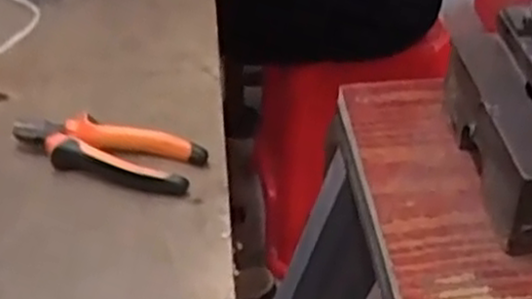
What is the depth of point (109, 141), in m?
0.601
